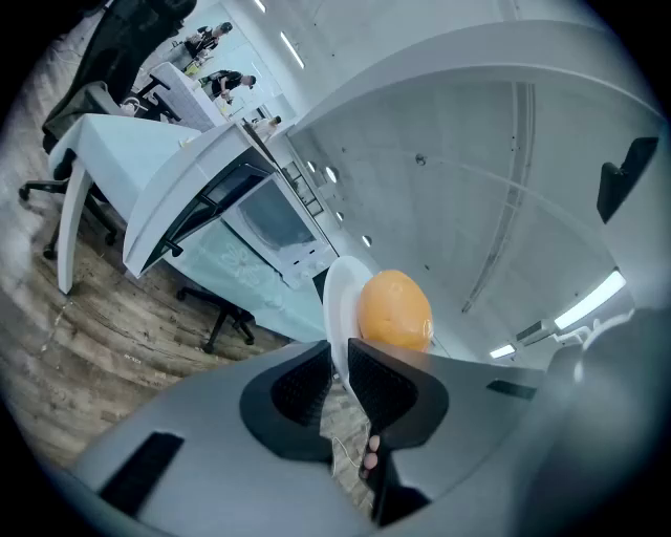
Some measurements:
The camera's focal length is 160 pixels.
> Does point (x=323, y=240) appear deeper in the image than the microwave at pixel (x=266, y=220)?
Yes
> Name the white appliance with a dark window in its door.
It appears to be a microwave.
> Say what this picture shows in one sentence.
A wide-angle view from a gripper shows it holding a white plate next to an orange fruit in a bright room with tables, chairs and people in the background.
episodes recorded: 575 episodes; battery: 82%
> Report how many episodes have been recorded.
575 episodes have been recorded.
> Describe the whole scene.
A black-tipped gripper holds a white plate, with a round orange fruit beside it, in a bright room seen through a fisheye lens. The room is tilted in view, with a wood-look floor, white tables, office chairs and a microwave. A few people are in the background near the top left.
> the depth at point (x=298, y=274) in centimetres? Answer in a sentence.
It's about 64.5 cm away.
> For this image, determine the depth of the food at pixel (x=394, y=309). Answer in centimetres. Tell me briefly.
About 11.9 cm.
